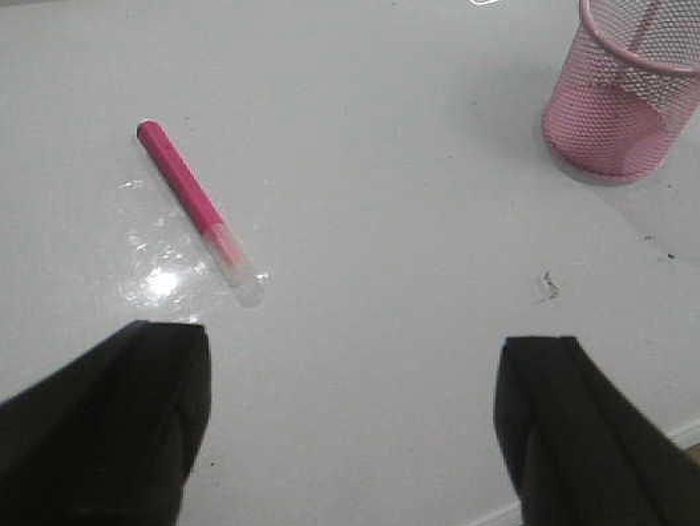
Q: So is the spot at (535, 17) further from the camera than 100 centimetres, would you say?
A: no
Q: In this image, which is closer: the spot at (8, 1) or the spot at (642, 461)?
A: the spot at (642, 461)
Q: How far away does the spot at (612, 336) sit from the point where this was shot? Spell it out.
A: thirty-six centimetres
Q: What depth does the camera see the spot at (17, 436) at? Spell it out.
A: eight centimetres
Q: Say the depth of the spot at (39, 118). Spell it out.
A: forty-three centimetres
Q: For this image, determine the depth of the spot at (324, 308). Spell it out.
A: thirty-six centimetres
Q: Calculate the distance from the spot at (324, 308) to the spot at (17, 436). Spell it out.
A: twenty-nine centimetres
